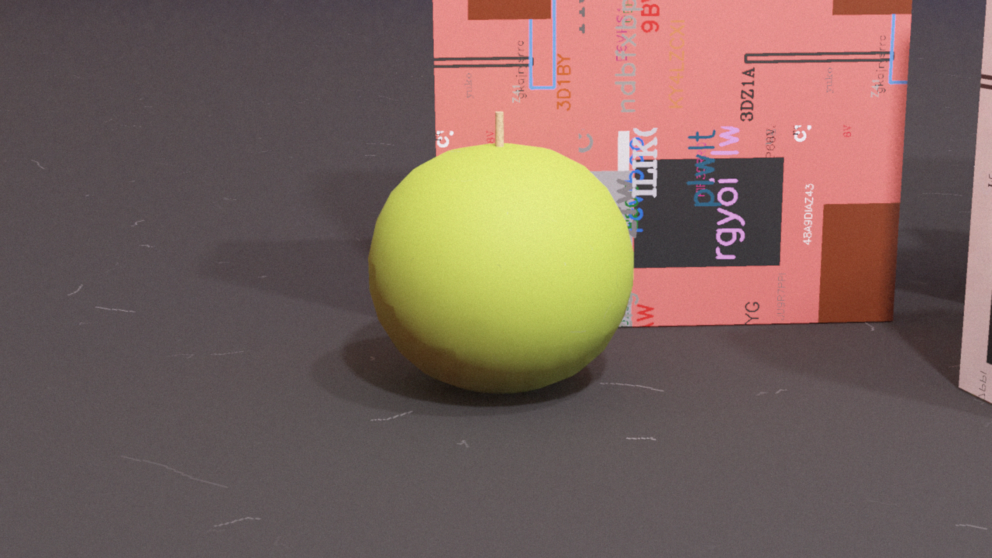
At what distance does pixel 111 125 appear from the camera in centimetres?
101.0

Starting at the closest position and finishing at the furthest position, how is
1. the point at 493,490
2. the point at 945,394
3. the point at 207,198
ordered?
1. the point at 493,490
2. the point at 945,394
3. the point at 207,198

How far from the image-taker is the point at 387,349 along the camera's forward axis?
48.1cm

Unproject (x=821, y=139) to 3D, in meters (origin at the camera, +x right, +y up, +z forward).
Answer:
(0.111, 0.048, 0.487)

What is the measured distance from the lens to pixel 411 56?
149.3cm

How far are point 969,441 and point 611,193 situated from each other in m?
0.15

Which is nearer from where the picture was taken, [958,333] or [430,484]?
[430,484]

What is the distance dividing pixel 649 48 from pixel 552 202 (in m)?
0.10

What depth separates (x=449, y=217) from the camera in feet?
1.31

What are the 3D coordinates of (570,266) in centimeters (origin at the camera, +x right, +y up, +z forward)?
(2.1, 0.4, 40.0)

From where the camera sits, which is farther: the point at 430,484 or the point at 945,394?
the point at 945,394

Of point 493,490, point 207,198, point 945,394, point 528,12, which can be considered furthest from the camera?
point 207,198

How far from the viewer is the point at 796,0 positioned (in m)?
0.48

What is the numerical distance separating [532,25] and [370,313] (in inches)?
4.86

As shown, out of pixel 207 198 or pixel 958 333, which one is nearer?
pixel 958 333

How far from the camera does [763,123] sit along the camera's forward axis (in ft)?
1.59

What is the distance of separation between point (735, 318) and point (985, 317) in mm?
102

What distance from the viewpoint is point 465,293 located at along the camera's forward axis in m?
0.40

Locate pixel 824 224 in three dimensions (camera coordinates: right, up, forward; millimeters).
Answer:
(114, 19, 495)

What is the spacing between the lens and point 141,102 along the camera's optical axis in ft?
3.73

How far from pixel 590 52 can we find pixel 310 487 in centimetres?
18.9

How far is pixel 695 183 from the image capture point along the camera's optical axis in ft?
1.61

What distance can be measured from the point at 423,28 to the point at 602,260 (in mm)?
1498
